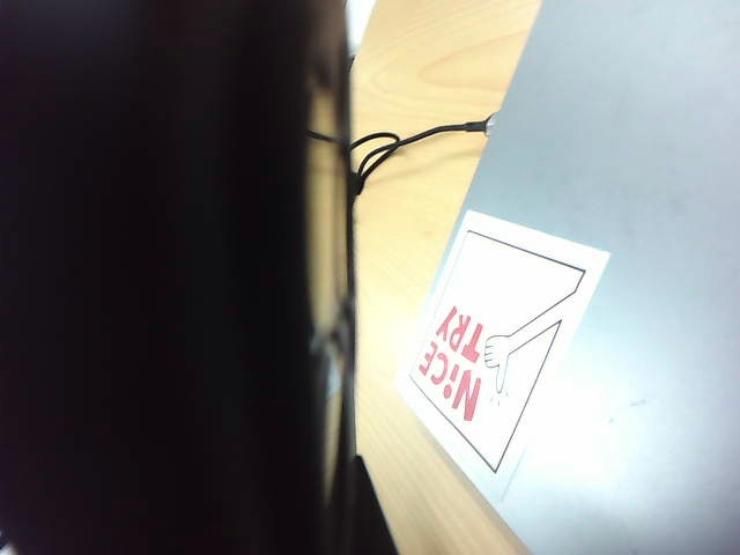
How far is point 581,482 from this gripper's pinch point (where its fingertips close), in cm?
9.2

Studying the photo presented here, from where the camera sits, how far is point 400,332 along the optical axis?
0.317m

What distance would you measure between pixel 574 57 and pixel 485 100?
0.320ft

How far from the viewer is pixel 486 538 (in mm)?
206

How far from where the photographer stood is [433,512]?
0.788ft

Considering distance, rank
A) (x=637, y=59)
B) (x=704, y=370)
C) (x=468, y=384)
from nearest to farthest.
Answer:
(x=704, y=370) < (x=637, y=59) < (x=468, y=384)

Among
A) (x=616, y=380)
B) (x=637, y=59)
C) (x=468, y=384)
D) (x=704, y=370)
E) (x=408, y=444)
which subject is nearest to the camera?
(x=704, y=370)

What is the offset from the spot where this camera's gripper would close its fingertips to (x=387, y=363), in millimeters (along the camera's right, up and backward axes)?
(16, -16, -224)

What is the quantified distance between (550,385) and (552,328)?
0.063 ft

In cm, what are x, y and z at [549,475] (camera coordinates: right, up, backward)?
(5.4, -6.2, -16.3)

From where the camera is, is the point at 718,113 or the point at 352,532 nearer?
the point at 352,532

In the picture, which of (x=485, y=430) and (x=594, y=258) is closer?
(x=594, y=258)

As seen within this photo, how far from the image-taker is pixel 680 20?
0.542 ft

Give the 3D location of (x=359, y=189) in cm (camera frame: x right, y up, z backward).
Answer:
(-1.5, 7.6, -45.7)

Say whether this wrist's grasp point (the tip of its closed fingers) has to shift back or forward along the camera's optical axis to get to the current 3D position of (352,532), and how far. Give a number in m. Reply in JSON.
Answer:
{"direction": "back", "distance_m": 0.018}

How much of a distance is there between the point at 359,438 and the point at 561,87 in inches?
8.92

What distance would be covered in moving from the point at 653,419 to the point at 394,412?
0.174 meters

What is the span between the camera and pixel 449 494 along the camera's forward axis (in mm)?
234

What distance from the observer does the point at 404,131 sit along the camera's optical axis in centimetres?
40.0

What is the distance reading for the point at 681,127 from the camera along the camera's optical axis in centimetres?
15.5

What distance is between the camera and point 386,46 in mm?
499

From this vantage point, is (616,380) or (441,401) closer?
(616,380)

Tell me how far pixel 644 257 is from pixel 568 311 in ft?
0.101

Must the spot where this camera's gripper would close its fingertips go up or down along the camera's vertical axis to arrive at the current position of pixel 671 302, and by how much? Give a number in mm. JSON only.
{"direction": "up", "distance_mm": 30}

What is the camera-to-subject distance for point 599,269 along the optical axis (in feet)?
0.550

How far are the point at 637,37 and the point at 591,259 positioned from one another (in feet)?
0.258

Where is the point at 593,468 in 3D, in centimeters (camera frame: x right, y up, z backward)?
(6.2, -5.5, -15.0)
